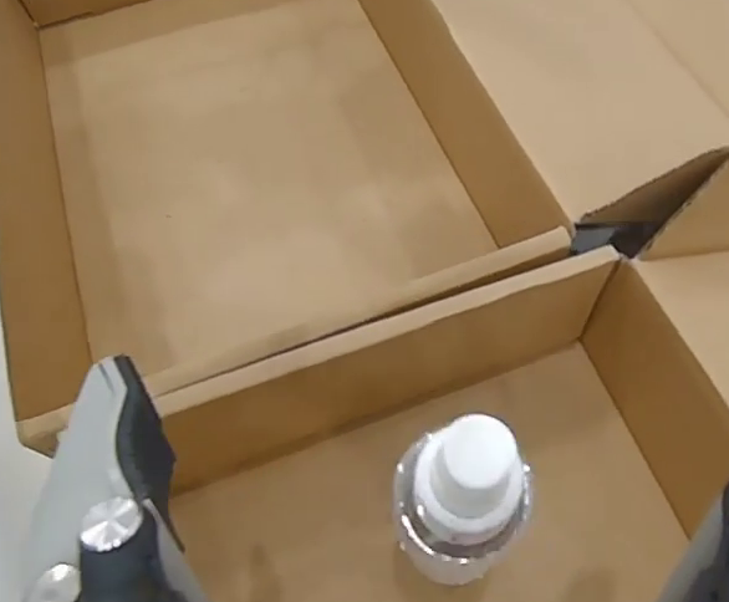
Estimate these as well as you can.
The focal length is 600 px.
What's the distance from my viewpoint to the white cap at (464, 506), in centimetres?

13.1 cm.

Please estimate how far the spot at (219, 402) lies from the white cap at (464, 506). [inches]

4.5 in.

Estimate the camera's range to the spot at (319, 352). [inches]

8.7 in.

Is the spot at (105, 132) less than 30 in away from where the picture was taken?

Yes.

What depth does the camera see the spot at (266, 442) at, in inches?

10.1 in.

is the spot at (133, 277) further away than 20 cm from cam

Yes.

